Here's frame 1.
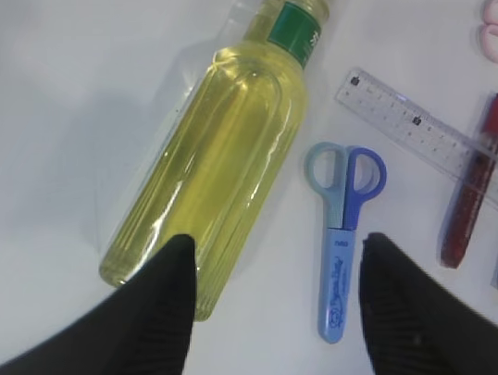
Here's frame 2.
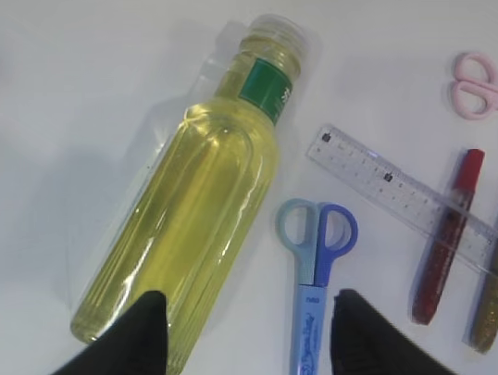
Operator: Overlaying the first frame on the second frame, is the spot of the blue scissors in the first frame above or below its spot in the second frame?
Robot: Above.
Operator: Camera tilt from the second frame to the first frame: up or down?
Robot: Down.
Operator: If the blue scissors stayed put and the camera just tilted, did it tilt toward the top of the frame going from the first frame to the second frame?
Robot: Yes.
